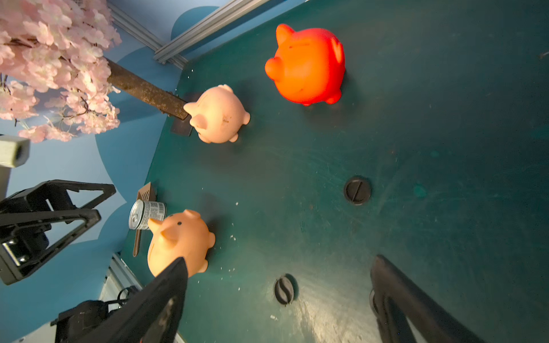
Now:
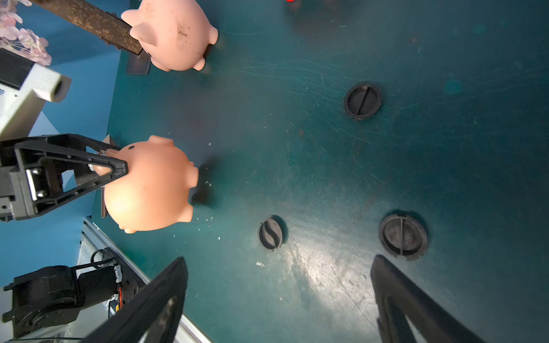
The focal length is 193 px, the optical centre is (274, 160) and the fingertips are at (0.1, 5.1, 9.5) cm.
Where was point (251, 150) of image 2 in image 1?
[271, 214]
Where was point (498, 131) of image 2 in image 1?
[451, 229]
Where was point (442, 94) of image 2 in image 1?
[413, 195]
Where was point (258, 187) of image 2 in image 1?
[275, 247]
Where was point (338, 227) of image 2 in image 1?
[339, 291]
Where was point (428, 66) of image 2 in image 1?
[402, 173]
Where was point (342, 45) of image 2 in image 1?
[343, 145]
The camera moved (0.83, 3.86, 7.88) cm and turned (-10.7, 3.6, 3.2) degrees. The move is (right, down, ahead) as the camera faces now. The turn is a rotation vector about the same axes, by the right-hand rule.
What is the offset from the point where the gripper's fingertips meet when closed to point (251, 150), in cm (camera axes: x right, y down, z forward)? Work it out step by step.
Match in image 1: (271, 214)
Lens distortion: small, but non-square pixels can throw off triangulation
Depth ≈ 27.3 cm
Right of the camera = (x - centre x) × depth / focal length = (251 - 274) × 27.3 / 193 = -3.3 cm
Down from the camera = (y - centre y) × depth / focal length = (150 - 160) × 27.3 / 193 = -1.4 cm
Offset = (right, down, depth) - fingertips = (-3.3, -1.4, 27.3) - (0.1, 5.1, 9.5) = (-3.4, -6.5, 17.8) cm
Between the fingers? no
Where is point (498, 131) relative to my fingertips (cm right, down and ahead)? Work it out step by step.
Match in image 1: (451, 229)
Lens distortion: small
With the camera's turn undone = (451, 229) rotated by (10.7, -3.6, -3.2) degrees = (426, 179)
Shift in x = 426 - 498 = -72 px
Pixels from centre = 426 - 274 = 152 px
Depth = (focal length × move right - pixels from centre × move ahead) / shift = (193 × 0.83 - 152 × 7.88) / (-72) = (160.19 - 1197.76) / (-72) = -1037.57 / (-72) = 14.4 cm
Right of the camera ≈ 16.8 cm
Down from the camera ≈ -2.0 cm
Offset = (right, down, depth) - fingertips = (16.8, -2.0, 14.4) - (0.1, 5.1, 9.5) = (16.7, -7.1, 4.9) cm
Between the fingers? no
